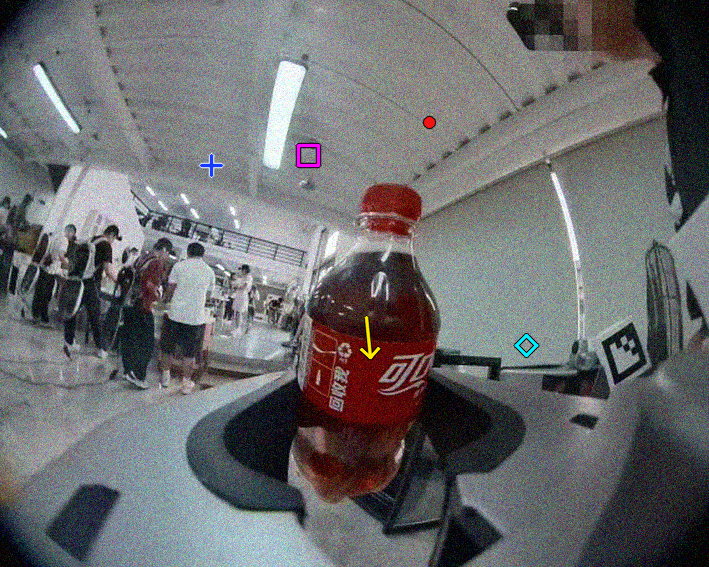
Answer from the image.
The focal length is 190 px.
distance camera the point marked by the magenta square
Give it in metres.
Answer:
The image puts the point marked by the magenta square at a depth of 1.90 meters.
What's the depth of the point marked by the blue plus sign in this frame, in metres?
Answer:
Along the camera's viewing axis, the point marked by the blue plus sign is 2.06 meters out.
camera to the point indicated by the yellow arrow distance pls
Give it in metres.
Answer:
The depth of the point indicated by the yellow arrow is 0.08 meters.
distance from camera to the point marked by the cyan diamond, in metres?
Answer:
The depth of the point marked by the cyan diamond is 1.05 meters.
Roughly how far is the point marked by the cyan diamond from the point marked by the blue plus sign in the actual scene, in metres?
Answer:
Measured in 3D, the distance from the point marked by the cyan diamond to the point marked by the blue plus sign is 4.07 meters.
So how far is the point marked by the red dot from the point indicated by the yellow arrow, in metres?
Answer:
The point marked by the red dot and the point indicated by the yellow arrow sit about 2.00 meters from each other.
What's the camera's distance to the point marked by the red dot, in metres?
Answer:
The distance from the camera to the point marked by the red dot is 1.29 meters.
